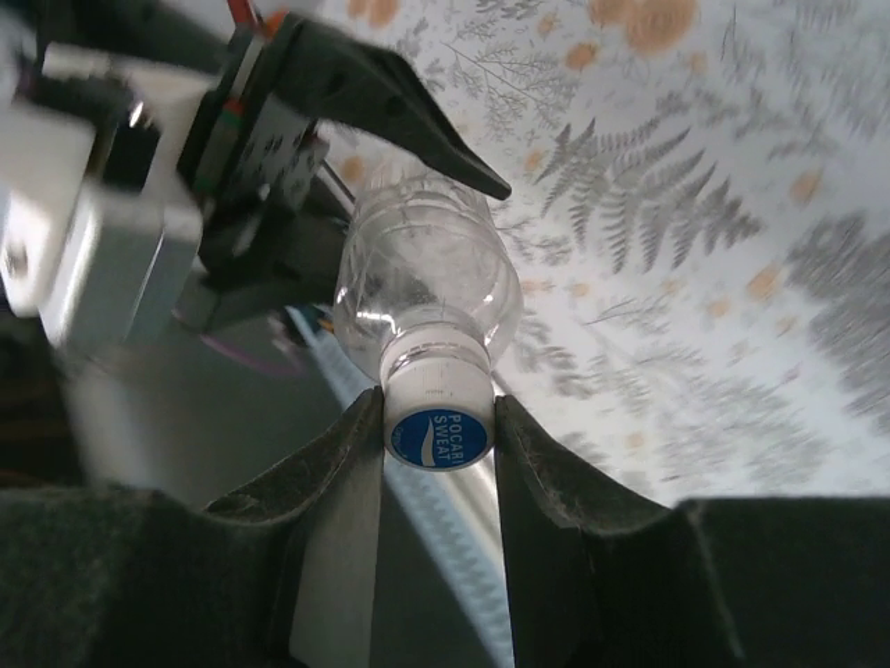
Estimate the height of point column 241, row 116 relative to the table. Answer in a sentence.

Its height is 27.0 centimeters.

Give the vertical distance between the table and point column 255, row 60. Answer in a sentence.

Its height is 27.2 centimeters.

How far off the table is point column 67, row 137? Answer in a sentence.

It's 31.8 centimeters up.

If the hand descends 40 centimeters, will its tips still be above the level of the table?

no

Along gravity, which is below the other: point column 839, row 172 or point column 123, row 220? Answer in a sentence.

Point column 839, row 172 is lower.

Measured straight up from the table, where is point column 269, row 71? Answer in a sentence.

It's 27.1 centimeters up.

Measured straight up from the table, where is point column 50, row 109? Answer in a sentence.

It's 32.1 centimeters up.

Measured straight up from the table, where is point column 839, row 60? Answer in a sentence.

It's 0.0 centimeters up.

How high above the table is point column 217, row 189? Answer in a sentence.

Its height is 26.7 centimeters.

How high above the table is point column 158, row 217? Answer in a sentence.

Its height is 30.0 centimeters.

